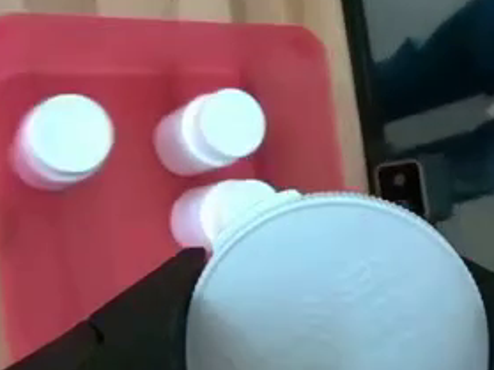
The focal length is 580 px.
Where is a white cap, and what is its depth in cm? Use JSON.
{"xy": [339, 319], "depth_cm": 8.4}
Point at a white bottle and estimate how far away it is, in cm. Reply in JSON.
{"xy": [209, 133], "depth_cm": 29.1}
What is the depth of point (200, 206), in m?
0.306
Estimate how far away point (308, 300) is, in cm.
8.4
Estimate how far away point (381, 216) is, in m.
0.084
